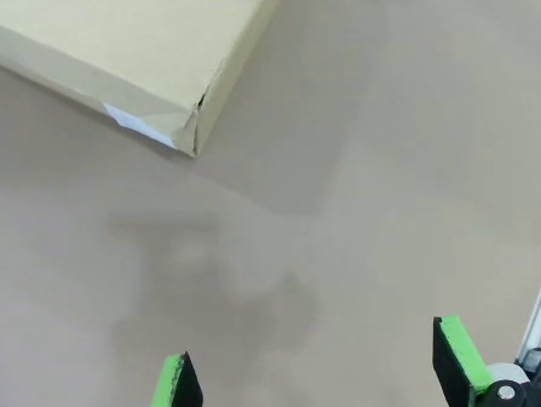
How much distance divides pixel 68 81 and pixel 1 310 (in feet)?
0.62

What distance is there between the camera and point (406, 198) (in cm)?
37.4

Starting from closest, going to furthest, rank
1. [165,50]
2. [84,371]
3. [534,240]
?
[165,50] → [84,371] → [534,240]

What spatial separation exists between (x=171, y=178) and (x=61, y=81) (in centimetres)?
11.5

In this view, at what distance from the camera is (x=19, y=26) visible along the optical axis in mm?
213

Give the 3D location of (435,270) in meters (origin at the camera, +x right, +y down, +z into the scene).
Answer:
(0.147, 0.060, 0.372)

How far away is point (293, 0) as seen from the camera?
1.235ft

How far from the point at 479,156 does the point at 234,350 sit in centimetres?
29.0

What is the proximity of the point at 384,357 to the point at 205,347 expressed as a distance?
0.15 metres

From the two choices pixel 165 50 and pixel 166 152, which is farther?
pixel 166 152

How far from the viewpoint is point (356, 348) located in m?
0.35

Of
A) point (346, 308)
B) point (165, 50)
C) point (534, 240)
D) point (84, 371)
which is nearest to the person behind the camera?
point (165, 50)

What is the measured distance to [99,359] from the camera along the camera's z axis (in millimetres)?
313

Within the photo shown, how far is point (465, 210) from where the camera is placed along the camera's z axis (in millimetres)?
385

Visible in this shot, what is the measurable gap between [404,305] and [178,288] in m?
0.19

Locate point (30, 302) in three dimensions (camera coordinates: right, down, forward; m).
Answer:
(-0.191, 0.078, 0.308)

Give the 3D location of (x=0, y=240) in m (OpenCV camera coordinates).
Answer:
(-0.218, 0.029, 0.309)

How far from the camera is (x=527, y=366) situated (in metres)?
0.51

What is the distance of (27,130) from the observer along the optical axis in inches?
12.69

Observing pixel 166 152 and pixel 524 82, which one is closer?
pixel 166 152

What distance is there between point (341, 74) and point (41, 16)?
0.25 metres

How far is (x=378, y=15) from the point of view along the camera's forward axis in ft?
1.28

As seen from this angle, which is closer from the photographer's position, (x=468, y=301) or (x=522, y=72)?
(x=468, y=301)
